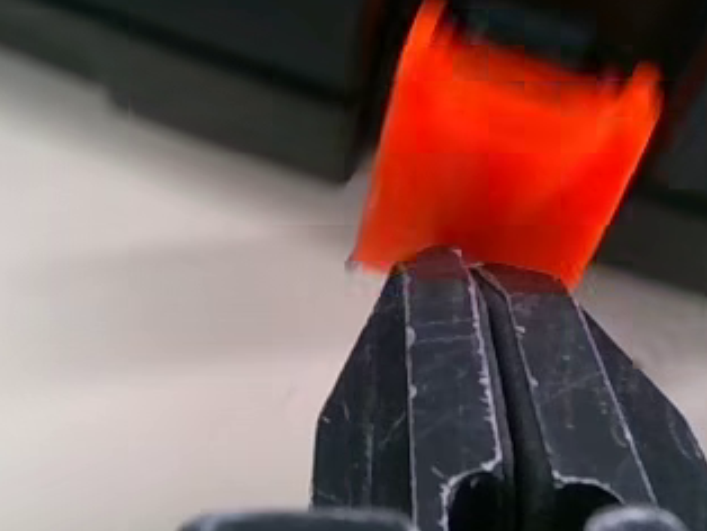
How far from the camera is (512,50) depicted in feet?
0.340

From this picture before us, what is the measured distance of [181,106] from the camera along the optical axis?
137mm

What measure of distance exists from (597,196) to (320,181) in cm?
5.6

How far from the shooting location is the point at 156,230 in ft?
0.449

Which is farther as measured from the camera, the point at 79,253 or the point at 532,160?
the point at 79,253

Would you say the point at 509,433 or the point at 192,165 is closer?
the point at 509,433

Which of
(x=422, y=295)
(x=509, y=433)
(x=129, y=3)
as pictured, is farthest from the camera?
(x=129, y=3)

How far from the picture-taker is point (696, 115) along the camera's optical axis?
0.337ft

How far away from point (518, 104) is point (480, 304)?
21 millimetres

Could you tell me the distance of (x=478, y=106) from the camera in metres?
0.088

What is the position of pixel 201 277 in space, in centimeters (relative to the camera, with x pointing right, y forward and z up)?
(-2.2, 13.4, -0.2)

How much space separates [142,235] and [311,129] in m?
0.031

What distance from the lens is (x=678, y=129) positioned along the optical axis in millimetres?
105

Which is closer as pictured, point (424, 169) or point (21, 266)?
point (424, 169)

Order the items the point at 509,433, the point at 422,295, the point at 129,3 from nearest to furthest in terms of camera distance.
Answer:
the point at 509,433
the point at 422,295
the point at 129,3

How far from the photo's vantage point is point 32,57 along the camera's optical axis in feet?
0.479

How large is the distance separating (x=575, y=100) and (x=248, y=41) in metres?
0.045

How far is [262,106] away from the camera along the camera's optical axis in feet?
0.420

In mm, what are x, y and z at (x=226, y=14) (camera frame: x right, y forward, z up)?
(-16, 113, 32)

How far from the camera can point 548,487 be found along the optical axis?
60 mm

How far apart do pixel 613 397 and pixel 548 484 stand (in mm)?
11

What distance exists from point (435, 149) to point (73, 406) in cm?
6.2

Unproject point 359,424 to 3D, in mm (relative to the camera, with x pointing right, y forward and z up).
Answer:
(1, 69, -12)
